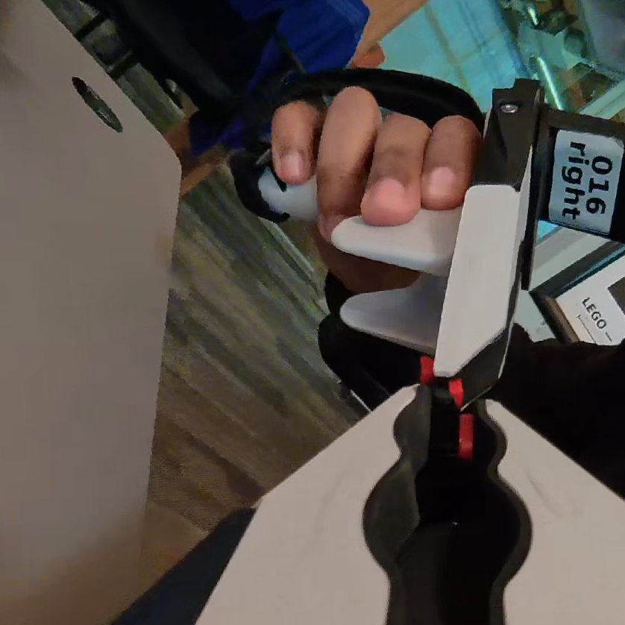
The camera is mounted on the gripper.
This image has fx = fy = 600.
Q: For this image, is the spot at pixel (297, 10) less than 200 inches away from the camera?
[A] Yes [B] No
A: A
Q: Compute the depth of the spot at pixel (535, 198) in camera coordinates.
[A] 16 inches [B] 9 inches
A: B
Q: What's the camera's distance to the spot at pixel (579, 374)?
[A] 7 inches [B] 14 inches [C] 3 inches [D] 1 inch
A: B
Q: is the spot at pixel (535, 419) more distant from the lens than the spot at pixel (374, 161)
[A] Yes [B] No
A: A
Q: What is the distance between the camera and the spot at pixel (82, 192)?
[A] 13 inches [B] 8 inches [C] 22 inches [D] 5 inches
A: A
